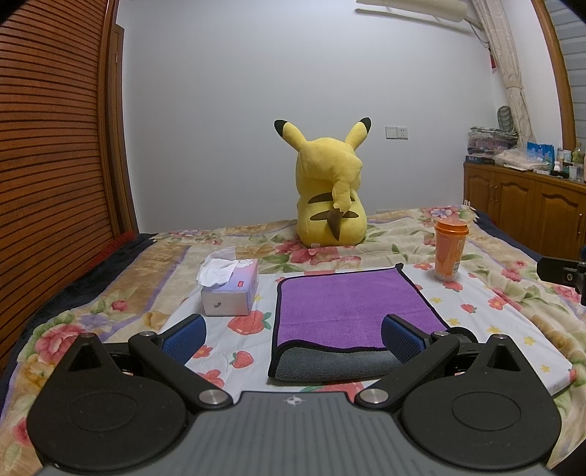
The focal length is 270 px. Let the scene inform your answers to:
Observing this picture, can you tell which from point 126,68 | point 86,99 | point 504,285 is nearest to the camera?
point 504,285

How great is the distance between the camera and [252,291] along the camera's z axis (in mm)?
539

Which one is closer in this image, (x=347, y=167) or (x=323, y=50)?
(x=347, y=167)

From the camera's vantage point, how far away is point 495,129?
1.392 meters

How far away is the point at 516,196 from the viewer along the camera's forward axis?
1.243 metres

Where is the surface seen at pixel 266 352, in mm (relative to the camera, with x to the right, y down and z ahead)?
(-47, 151, 399)

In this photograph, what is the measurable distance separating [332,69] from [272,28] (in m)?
0.531

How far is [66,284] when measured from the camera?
0.559 m

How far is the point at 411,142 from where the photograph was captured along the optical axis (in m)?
1.739

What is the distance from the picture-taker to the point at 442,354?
77mm

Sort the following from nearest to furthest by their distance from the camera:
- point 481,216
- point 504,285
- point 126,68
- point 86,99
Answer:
point 504,285 → point 86,99 → point 481,216 → point 126,68

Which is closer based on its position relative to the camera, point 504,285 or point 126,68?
point 504,285

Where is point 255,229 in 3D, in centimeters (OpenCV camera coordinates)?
(-17.2, -10.2, 112.5)

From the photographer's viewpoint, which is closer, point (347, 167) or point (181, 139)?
point (347, 167)

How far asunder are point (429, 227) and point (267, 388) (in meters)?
0.934

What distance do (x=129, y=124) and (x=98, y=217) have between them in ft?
4.331

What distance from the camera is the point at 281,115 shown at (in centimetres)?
166.1

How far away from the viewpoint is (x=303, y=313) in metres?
0.497

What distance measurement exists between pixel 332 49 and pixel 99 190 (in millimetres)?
1690

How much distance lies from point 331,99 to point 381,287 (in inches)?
60.91

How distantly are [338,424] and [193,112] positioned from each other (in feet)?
6.552

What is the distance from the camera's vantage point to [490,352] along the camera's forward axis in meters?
0.072

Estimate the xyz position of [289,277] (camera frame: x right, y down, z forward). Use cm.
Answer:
(-1.7, 5.5, 64.3)
